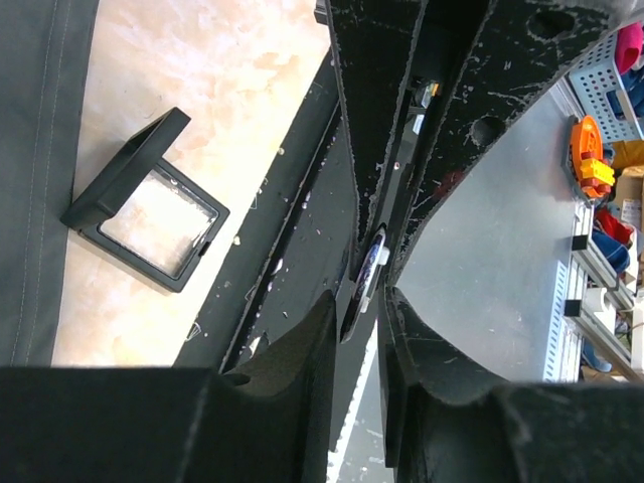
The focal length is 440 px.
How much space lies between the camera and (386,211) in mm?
135

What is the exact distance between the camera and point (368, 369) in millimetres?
395

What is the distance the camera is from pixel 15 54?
260mm

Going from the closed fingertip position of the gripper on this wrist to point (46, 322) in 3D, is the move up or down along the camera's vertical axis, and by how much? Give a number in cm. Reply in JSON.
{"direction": "down", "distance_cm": 2.5}

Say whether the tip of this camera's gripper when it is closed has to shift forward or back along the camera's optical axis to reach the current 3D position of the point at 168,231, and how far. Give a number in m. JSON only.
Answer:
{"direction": "forward", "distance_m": 0.154}

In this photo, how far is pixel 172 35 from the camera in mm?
321

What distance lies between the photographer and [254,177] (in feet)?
1.150

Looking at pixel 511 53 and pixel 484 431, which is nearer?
pixel 484 431

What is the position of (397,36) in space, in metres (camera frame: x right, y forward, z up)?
(0.015, 0.086, 0.041)

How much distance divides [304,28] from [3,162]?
10.43 inches

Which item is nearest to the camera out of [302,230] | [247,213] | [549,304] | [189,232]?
[189,232]

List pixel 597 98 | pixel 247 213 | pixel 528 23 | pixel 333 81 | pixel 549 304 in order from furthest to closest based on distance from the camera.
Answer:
pixel 597 98 > pixel 549 304 > pixel 333 81 > pixel 247 213 > pixel 528 23

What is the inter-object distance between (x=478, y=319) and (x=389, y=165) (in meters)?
0.448

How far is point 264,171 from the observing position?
0.358 m

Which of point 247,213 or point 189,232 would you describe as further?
point 247,213

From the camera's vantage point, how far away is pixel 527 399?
0.031 metres

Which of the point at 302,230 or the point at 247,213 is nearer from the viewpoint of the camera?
the point at 247,213

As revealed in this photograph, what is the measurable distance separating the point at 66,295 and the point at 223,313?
0.101m

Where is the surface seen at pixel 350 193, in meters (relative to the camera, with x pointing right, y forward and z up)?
(0.028, 0.411, 0.045)

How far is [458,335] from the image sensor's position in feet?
1.596

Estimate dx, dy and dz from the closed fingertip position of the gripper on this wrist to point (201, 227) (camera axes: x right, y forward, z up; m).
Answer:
(-0.098, 0.168, 0.029)

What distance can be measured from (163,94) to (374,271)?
0.241 m

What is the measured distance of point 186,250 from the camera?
30.8cm

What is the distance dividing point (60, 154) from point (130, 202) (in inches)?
1.79

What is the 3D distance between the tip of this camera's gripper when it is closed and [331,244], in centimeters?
24.2

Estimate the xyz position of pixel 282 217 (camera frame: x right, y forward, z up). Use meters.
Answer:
(-0.032, 0.367, 0.020)

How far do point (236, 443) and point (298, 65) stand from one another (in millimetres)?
395
